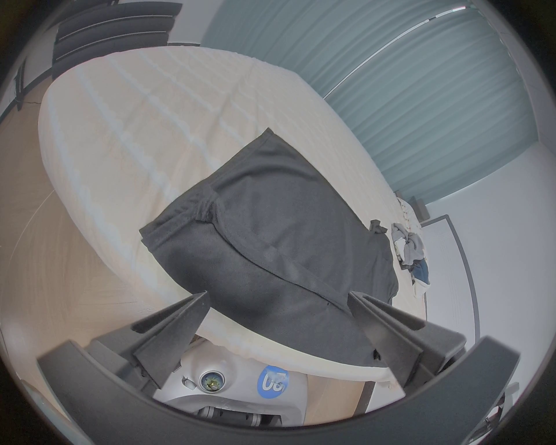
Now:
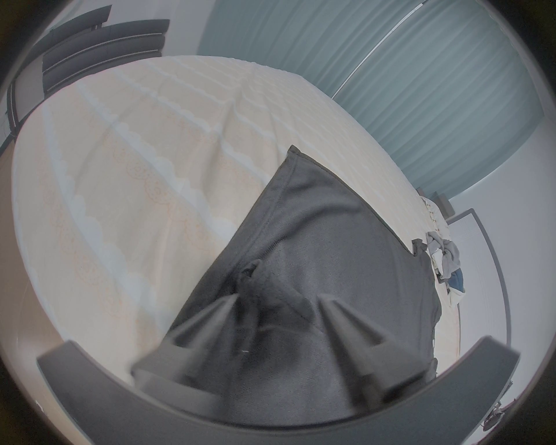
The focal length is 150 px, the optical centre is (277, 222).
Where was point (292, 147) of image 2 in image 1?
[268, 129]
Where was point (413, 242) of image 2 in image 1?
[372, 221]
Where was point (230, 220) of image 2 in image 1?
[219, 160]
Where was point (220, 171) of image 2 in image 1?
[217, 135]
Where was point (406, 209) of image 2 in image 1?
[372, 198]
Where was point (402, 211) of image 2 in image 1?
[367, 197]
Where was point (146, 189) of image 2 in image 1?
[172, 135]
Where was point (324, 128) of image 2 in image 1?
[302, 120]
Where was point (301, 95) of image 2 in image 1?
[290, 91]
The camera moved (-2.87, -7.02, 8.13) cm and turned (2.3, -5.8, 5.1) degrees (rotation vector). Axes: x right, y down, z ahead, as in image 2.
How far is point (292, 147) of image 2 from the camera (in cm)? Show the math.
In image 1: (268, 129)
Lens distortion: too large to triangulate
Depth by eye ≈ 21.4 cm
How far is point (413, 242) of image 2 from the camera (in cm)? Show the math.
In image 1: (372, 221)
Lens distortion: too large to triangulate
Depth by eye ≈ 33.8 cm
